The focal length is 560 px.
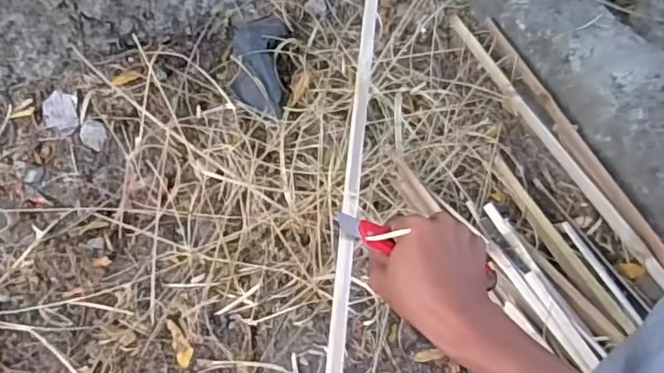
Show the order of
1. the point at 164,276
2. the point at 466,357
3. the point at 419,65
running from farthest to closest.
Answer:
the point at 419,65
the point at 164,276
the point at 466,357

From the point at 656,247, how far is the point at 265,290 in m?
0.589

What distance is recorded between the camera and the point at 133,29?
0.992 m

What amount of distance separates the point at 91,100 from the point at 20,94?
0.128 meters

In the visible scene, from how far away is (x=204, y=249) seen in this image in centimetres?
91.1

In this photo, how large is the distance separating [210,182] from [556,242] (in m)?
0.566

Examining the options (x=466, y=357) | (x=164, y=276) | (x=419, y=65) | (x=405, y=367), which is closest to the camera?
(x=466, y=357)

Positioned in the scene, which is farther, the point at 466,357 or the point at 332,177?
the point at 332,177

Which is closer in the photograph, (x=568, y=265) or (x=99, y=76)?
(x=568, y=265)

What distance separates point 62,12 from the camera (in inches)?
35.70

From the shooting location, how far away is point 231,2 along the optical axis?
1.058 meters

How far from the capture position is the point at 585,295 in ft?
2.675

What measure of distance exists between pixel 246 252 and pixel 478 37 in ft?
1.903

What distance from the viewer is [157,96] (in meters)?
0.966

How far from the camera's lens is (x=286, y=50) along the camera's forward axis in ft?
3.198

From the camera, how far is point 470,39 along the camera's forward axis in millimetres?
1008

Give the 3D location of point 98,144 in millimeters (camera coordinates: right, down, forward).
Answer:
(-391, -70, 944)

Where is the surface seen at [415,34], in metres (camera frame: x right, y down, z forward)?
(0.156, -0.284, 1.035)

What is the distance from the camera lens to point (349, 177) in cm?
46.9

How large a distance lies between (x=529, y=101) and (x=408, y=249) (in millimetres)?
638

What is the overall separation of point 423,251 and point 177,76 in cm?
69.2

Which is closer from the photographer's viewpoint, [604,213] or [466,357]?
[466,357]

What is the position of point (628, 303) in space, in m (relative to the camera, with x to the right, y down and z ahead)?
(0.427, 0.169, 0.793)
